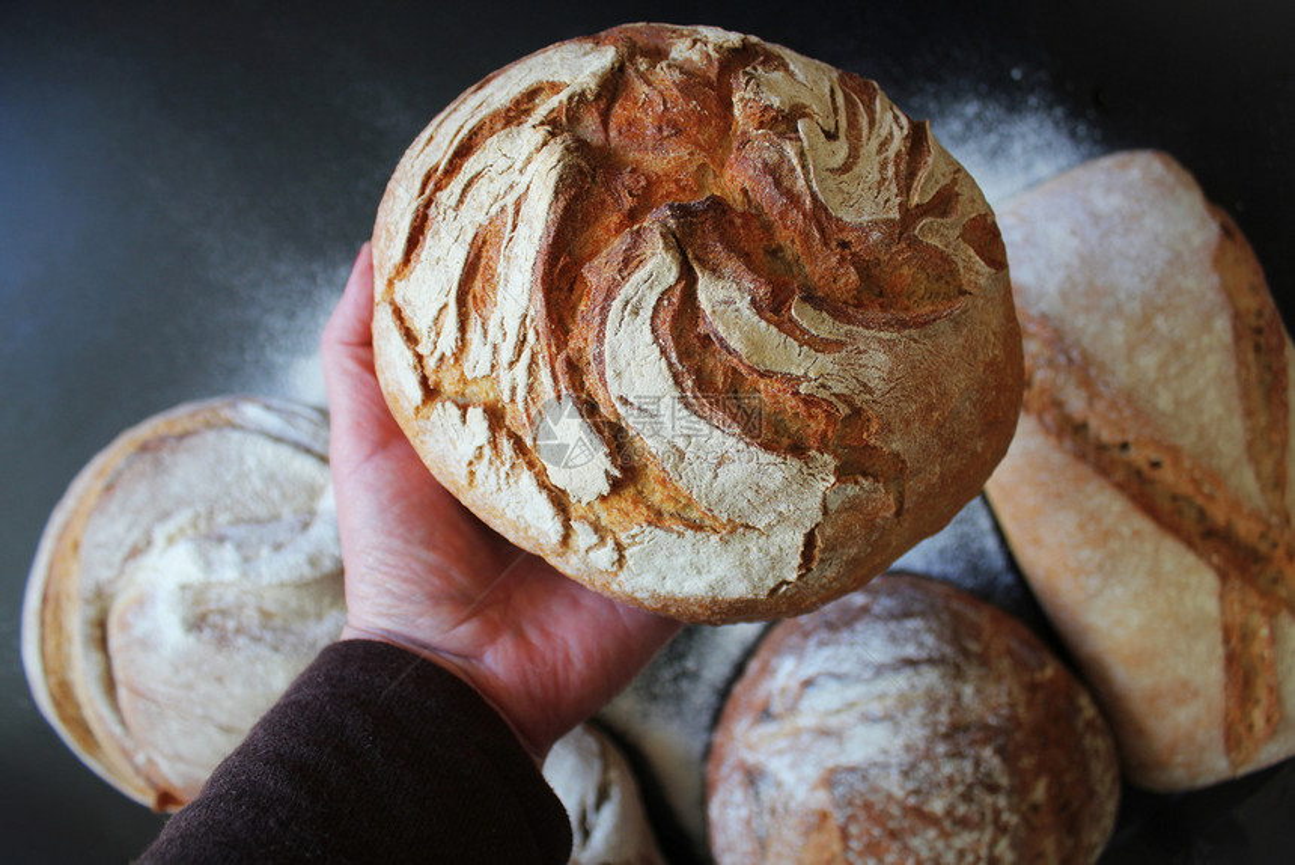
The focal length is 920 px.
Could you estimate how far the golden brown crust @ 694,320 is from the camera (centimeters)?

29.4 cm

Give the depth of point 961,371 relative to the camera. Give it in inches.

12.5 in

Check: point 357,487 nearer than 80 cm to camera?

yep

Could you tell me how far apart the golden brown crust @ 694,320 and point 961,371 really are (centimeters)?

9.7 cm

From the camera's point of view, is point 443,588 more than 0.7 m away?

nope

